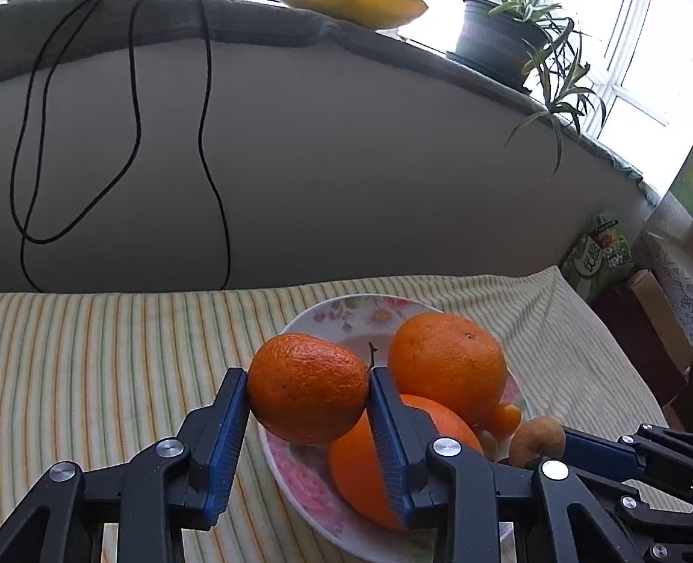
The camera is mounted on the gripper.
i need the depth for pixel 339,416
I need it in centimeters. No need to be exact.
10 centimeters or so.
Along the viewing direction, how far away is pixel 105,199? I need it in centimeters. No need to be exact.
30 centimeters from the camera.
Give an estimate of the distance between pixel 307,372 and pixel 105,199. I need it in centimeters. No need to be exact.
About 31 centimeters, straight-line.
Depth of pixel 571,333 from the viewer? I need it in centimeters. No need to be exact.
That's 36 centimeters.
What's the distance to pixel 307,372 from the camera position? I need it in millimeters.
It's about 101 millimeters away.
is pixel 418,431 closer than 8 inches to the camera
yes
